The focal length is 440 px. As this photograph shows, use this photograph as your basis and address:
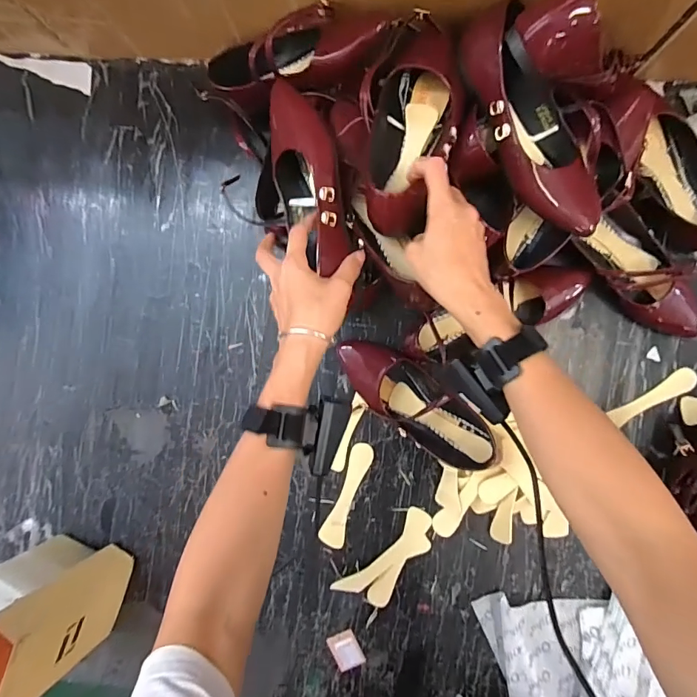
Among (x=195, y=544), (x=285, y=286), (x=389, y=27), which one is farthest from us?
(x=389, y=27)

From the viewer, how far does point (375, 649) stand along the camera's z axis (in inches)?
23.74

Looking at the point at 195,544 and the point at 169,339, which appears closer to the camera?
the point at 195,544

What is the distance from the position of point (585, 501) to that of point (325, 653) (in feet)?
1.585

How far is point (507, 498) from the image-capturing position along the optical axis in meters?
0.560

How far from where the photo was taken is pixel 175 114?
0.605 meters

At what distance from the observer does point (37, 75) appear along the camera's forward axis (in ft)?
2.010

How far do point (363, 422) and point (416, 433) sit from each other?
0.073 metres

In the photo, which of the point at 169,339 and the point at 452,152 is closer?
the point at 452,152

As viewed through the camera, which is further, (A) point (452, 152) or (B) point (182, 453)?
(B) point (182, 453)

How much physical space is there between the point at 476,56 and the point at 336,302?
0.935ft

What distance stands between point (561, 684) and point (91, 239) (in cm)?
88.1

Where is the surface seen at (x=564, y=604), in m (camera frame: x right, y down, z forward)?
(0.291, 0.344, 0.582)

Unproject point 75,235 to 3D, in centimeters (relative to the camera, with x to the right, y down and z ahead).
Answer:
(-38.4, -15.9, 62.5)

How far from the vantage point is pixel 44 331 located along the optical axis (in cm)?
63.5

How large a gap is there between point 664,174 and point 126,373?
2.517 ft

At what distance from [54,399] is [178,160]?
0.384 meters

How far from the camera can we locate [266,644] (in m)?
0.630

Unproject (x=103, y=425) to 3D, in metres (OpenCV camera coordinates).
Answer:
(-0.350, 0.110, 0.638)

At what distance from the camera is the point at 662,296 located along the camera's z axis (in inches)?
20.61

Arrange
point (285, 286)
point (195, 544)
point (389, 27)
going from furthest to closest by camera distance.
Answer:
point (389, 27), point (285, 286), point (195, 544)

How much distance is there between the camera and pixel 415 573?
59.6cm

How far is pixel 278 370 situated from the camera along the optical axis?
0.374m
